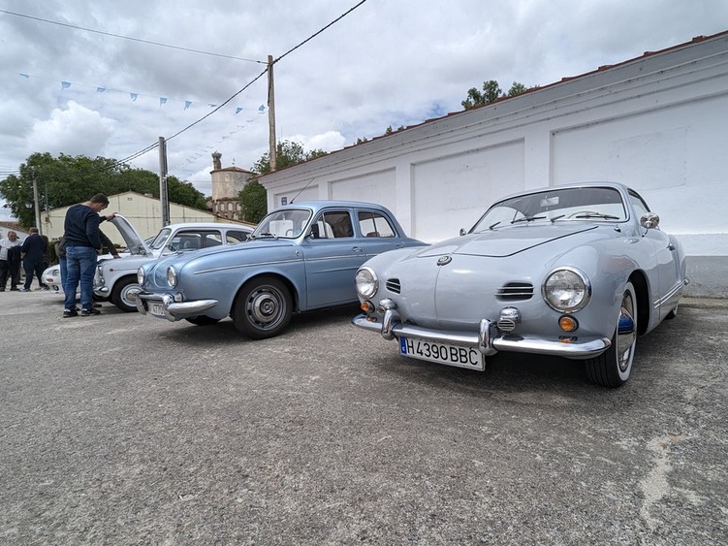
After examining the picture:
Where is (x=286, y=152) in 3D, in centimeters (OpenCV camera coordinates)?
(-664, -1045, 3780)

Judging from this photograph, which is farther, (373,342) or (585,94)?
(585,94)

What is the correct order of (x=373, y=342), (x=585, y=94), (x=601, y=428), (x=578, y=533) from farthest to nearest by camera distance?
(x=585, y=94)
(x=373, y=342)
(x=601, y=428)
(x=578, y=533)

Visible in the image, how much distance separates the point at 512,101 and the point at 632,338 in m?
6.06

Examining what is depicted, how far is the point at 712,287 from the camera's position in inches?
229

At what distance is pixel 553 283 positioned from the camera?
2277 mm

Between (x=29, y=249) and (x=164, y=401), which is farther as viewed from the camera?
(x=29, y=249)

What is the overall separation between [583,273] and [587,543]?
1317 mm

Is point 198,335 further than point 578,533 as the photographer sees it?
Yes

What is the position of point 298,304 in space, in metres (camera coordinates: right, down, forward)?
(-0.72, 0.35, 4.85)

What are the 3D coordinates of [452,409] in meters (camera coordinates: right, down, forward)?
(0.52, 0.80, 2.48)

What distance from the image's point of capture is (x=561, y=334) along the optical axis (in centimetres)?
227

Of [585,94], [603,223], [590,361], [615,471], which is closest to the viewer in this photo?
[615,471]

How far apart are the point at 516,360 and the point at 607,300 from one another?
1.20 metres

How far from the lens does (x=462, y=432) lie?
7.22 feet

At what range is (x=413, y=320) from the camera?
2863mm

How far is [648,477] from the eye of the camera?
5.66 ft

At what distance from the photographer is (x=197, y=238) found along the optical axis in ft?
23.2

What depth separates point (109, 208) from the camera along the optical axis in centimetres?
3833

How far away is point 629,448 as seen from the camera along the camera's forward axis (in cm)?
196

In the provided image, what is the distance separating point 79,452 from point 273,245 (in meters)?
2.82

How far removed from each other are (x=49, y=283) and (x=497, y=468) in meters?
9.43

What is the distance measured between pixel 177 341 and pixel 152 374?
1224 mm
